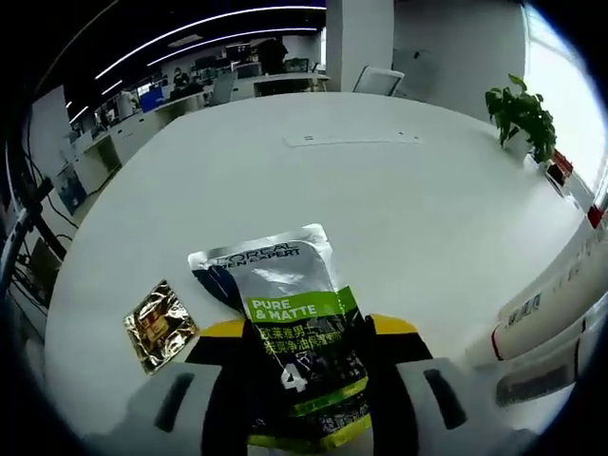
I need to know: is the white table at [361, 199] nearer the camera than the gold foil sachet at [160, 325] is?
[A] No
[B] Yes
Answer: [A] No
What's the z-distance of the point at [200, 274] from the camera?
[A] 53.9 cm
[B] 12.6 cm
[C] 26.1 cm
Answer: [B] 12.6 cm
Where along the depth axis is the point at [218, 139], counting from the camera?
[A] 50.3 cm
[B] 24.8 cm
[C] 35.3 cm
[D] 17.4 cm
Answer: [C] 35.3 cm
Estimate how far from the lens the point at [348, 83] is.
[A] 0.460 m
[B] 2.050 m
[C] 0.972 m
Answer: [B] 2.050 m
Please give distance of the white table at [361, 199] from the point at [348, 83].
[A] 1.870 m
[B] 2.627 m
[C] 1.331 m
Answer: [B] 2.627 m
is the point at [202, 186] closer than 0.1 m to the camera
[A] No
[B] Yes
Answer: [A] No
